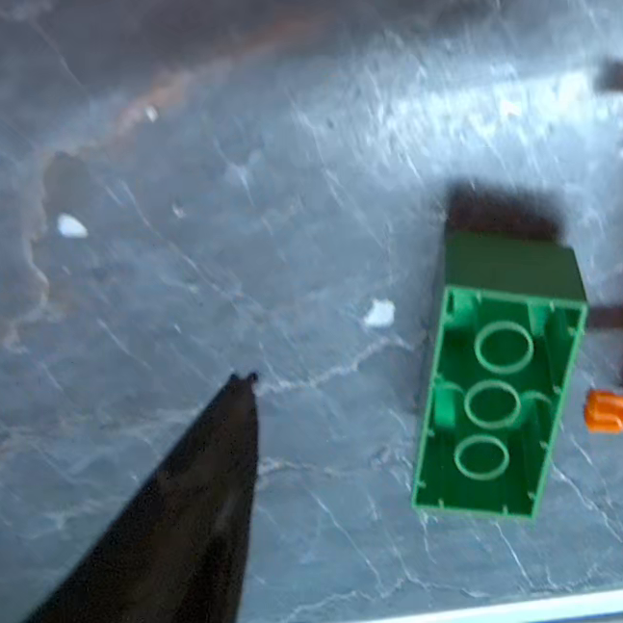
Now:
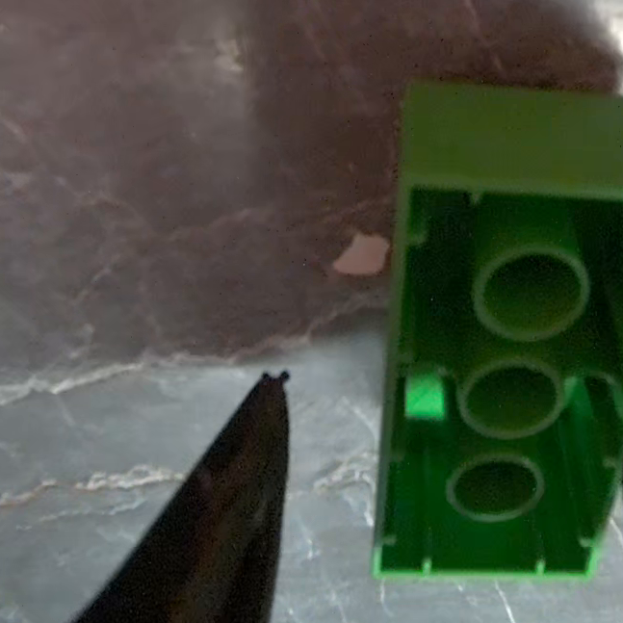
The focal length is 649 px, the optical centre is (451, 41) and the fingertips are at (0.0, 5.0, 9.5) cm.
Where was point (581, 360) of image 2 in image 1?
[530, 386]
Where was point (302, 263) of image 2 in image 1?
[347, 321]
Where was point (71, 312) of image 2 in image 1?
[222, 361]
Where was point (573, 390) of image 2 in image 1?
[526, 402]
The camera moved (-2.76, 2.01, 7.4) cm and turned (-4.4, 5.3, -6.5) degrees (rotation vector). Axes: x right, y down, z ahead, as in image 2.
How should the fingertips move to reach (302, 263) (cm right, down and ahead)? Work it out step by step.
Same point in image 1: (347, 321)
Lens distortion: small
With the camera's turn undone = (347, 321) rotated by (4.4, -5.3, 6.5) degrees = (260, 252)
Shift in x = 260 - 302 = -42 px
Pixels from centre = 260 - 451 = -191 px
Depth = (focal length * move right - pixels from centre * move ahead) / shift = (649 * (-2.76) - (-191) * 7.4) / (-42) = (-1791.24 - (-1413.4)) / (-42) = -377.84 / (-42) = 9.0 cm
Right of the camera: about -2.1 cm
Down from the camera: about 2.9 cm
Offset = (right, down, depth) - fingertips = (-2.1, 2.9, 9.0) - (0.0, 5.0, 9.5) = (-2.1, -2.1, -0.5) cm
Would the fingertips close on that exact spot? no
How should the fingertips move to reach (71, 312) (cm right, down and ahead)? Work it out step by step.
Same point in image 1: (222, 361)
Lens distortion: small
With the camera's turn undone = (222, 361) rotated by (4.4, -5.3, 6.5) degrees = (128, 281)
Shift in x = 128 - 71 = 57 px
Pixels from centre = 128 - 451 = -323 px
Depth = (focal length * move right - pixels from centre * move ahead) / shift = (649 * (-2.76) - (-323) * 7.4) / 57 = (-1791.24 - (-2390.2)) / 57 = 598.96 / 57 = 10.5 cm
Right of the camera: about -6.2 cm
Down from the camera: about 4.1 cm
Offset = (right, down, depth) - fingertips = (-6.2, 4.1, 10.5) - (0.0, 5.0, 9.5) = (-6.2, -0.9, 1.0) cm
Would the fingertips close on that exact spot? no
